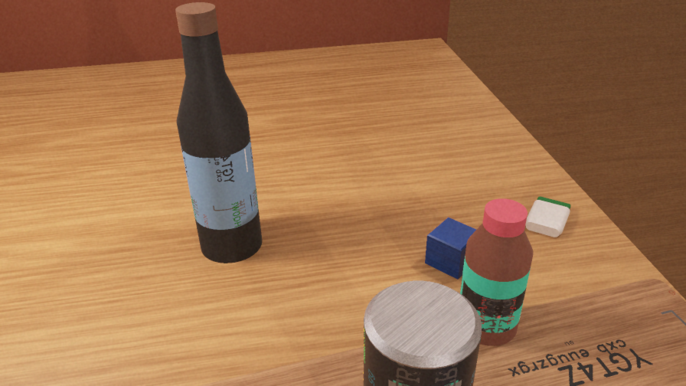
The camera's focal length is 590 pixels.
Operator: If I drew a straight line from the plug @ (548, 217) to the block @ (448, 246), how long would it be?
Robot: 13.4 centimetres.
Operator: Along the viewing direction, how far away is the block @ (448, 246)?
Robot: 52.5 centimetres.
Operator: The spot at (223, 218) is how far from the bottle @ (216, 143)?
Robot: 7.6 centimetres.
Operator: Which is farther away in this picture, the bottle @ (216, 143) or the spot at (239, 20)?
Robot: The spot at (239, 20).
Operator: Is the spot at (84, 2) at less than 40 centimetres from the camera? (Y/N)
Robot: N.
